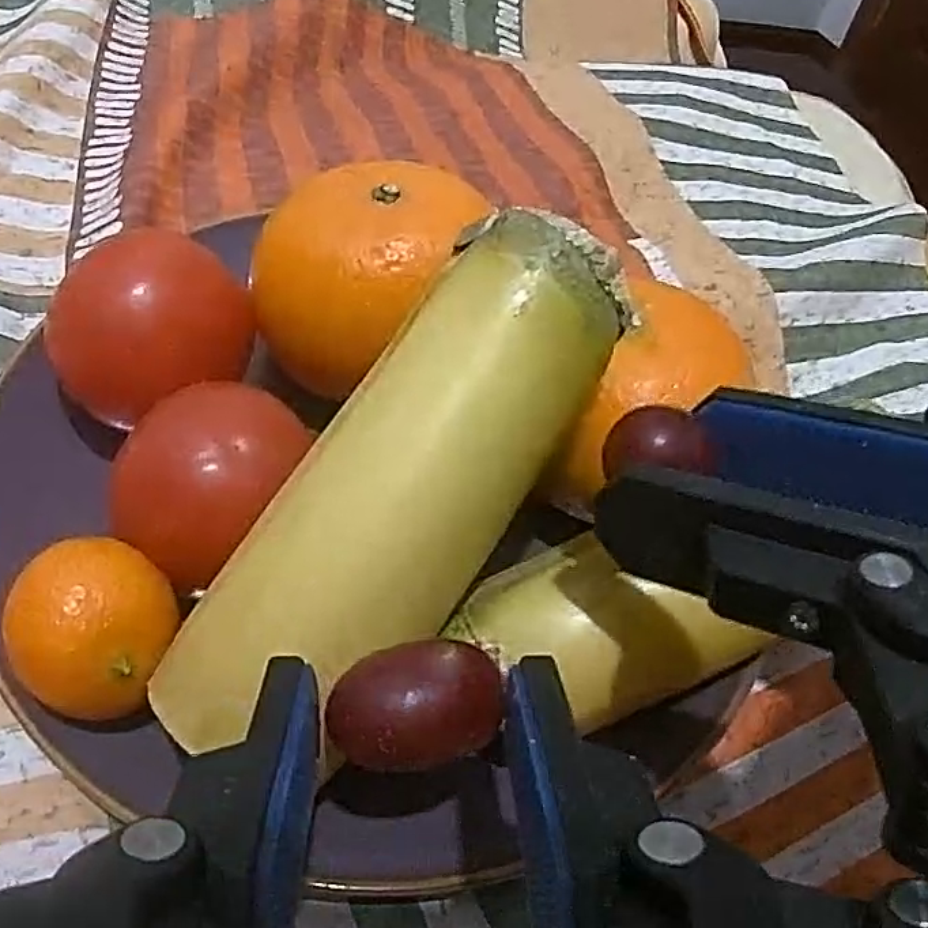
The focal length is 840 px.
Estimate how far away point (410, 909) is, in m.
0.141
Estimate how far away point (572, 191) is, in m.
0.272
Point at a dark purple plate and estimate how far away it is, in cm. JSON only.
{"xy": [36, 464], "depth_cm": 17.9}
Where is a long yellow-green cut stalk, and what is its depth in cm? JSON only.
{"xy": [389, 490], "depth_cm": 13.2}
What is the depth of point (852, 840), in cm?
15.6
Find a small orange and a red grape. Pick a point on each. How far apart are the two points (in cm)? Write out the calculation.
Small orange: pixel (90, 626), depth ~ 13.4 cm
Red grape: pixel (415, 704), depth ~ 11.5 cm
Gap in the image plane ~ 5.6 cm
Depth gap = 13.4 - 11.5 = 1.9 cm
Total distance = sqrt(gap in the image plane**2 + depth gap**2) = sqrt(5.6**2 + 1.9**2) = 5.9 cm
